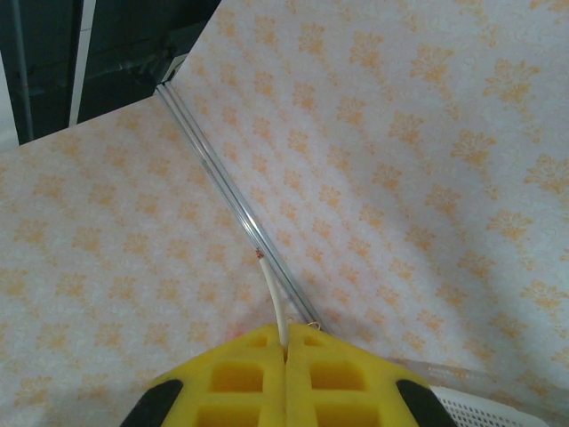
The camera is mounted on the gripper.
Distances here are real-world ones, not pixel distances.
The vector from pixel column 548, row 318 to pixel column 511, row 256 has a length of 0.113 m.
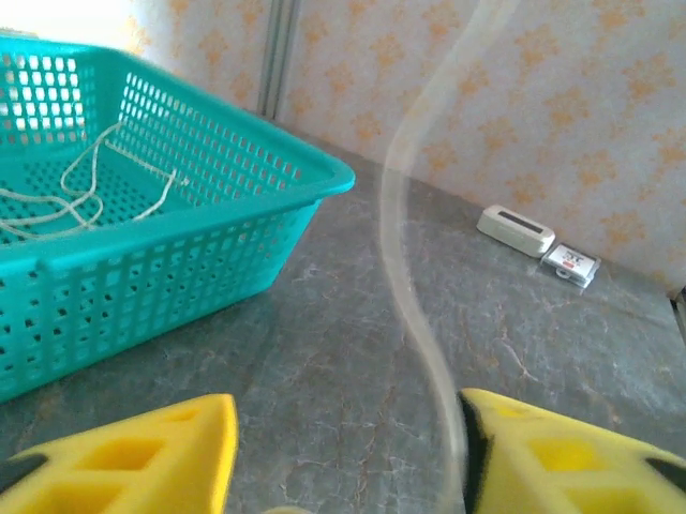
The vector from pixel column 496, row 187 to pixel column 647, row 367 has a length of 0.358 m.
